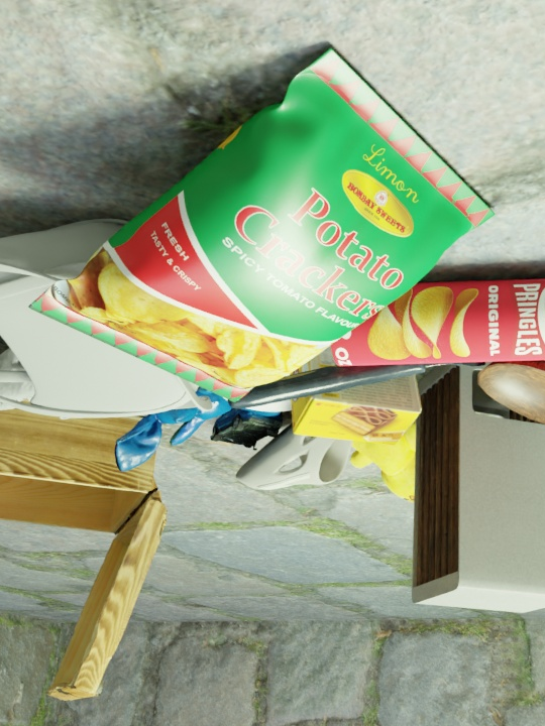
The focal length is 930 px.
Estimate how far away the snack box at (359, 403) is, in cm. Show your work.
Edges: (293, 401), (418, 417)
Real size ~ 11.7 cm
Size in pixels = sqrt((418 - 293)**2 + (417 - 401)**2) = 126 px
Distance = focal length * real size / size in pixels = 930 * 11.7 / 126 = 86.4 cm
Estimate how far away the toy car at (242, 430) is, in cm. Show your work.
Edges: (213, 426), (278, 433)
Real size ~ 7.5 cm
Size in pixels = sqrt((278 - 213)**2 + (433 - 426)**2) = 65 px
Distance = focal length * real size / size in pixels = 930 * 7.5 / 65 = 107.3 cm
